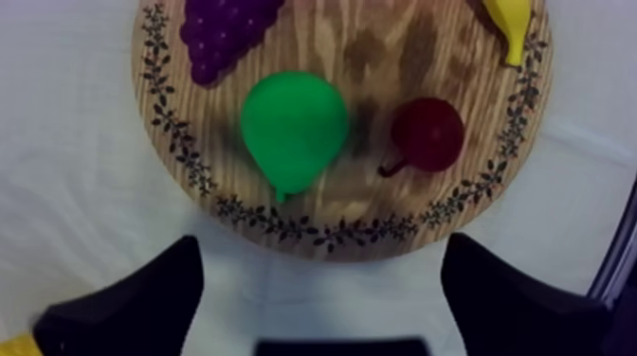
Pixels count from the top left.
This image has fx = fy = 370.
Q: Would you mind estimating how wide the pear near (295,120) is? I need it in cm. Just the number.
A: 6.6
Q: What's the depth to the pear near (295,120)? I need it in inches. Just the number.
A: 8.4
